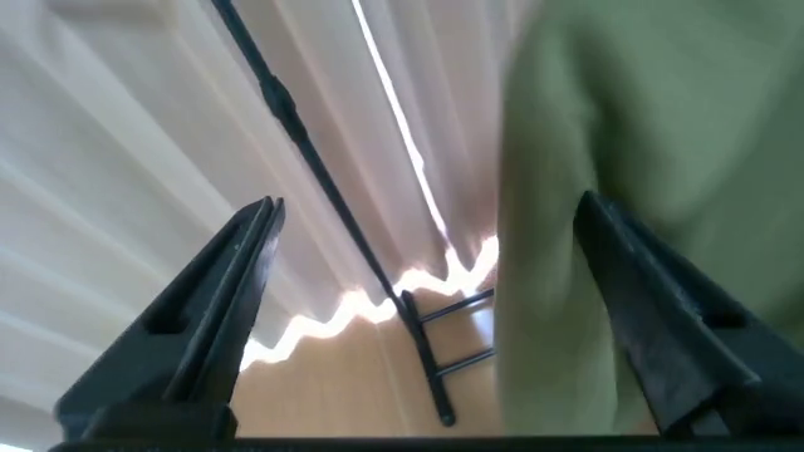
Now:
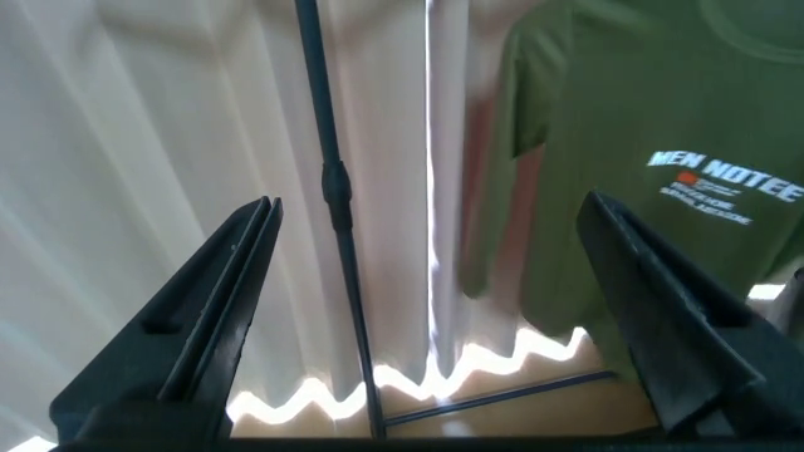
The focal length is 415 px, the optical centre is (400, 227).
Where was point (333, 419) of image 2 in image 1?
[376, 324]
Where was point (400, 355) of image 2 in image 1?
[423, 258]
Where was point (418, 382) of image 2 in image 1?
[445, 279]
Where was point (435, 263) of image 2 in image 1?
[421, 162]
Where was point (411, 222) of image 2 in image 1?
[385, 129]
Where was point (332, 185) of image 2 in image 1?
[272, 98]
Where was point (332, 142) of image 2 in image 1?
[260, 63]
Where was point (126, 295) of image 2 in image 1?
[168, 249]
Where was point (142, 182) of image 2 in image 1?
[143, 147]
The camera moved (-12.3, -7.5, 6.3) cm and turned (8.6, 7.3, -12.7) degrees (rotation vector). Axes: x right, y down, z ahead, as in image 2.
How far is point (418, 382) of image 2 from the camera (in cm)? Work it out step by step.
Match in image 1: (445, 279)
Lens distortion: small
With the camera's turn undone = (445, 279) rotated by (-8.6, -7.3, 12.7) degrees = (373, 346)
Parallax in x = 373 - 418 = -45 px
Pixels from centre = 373 - 400 = -27 px
Depth = (focal length × move right - pixels from centre × move ahead) / parallax = (415 × (-12.3) - (-27) × 6.3) / (-45) = (-5104.5 - (-170.1)) / (-45) = -4934.4 / (-45) = 109.7 cm
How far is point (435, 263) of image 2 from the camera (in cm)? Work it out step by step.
Match in image 1: (421, 162)
Lens distortion: small
With the camera's turn undone = (421, 162) rotated by (-8.6, -7.3, 12.7) degrees = (375, 225)
Parallax in x = 375 - 435 = -60 px
Pixels from centre = 375 - 400 = -25 px
Depth = (focal length × move right - pixels from centre × move ahead) / parallax = (415 × (-12.3) - (-25) × 6.3) / (-60) = (-5104.5 - (-157.5)) / (-60) = -4947 / (-60) = 82.5 cm
